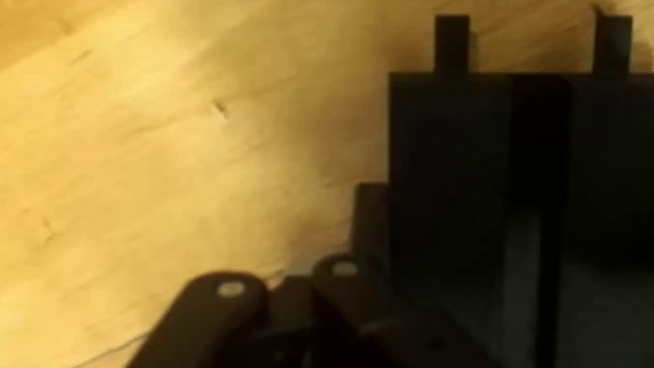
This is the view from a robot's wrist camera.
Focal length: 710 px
Can you tell how far pixel (56, 191) is from the camera in cm? Number only.
18.5
What's the additional depth of pixel (215, 142) compared with pixel (430, 256) in cm? Number only.
3.5
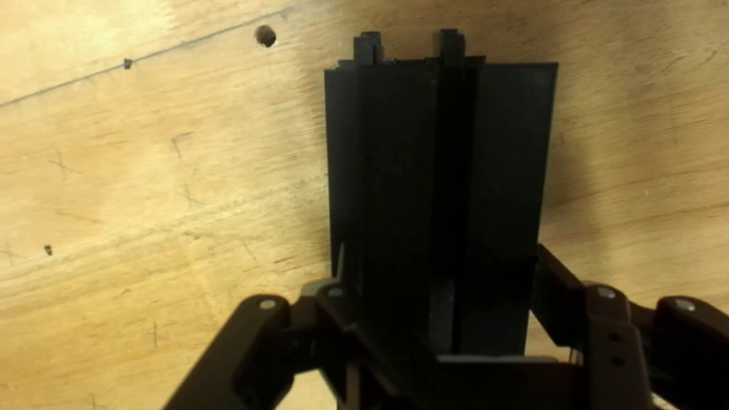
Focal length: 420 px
Can you tell how far pixel (49, 263) is from the camera in cm? Number only.
23.3
What's the additional depth of pixel (144, 351) compared with pixel (643, 116) in cm? Number only.
5.0
